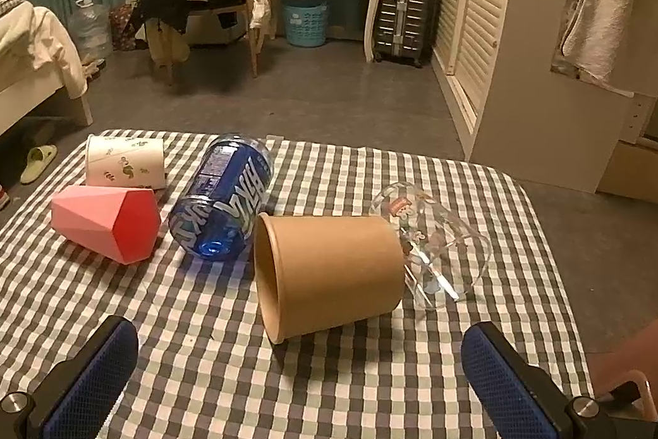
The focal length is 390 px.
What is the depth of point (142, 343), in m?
0.26
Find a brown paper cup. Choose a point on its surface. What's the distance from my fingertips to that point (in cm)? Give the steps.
Where the fingertips would meet: at (305, 316), depth ≈ 12.9 cm
Brown paper cup: at (330, 273), depth ≈ 23.2 cm
Forward = object depth - fingertip depth = 23.2 - 12.9 = 10.3 cm
Right of the fingertips ≈ 1.6 cm
Down from the fingertips ≈ 0.2 cm
Total distance = sqrt(forward^2 + right^2 + down^2) = sqrt(10.3^2 + 1.6^2 + 0.2^2) = 10.4 cm
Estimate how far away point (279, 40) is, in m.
2.50
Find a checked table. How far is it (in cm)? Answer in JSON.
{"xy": [238, 416], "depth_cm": 22.1}
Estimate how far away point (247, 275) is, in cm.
31.6
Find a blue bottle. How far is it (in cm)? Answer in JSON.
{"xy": [225, 197], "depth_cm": 29.7}
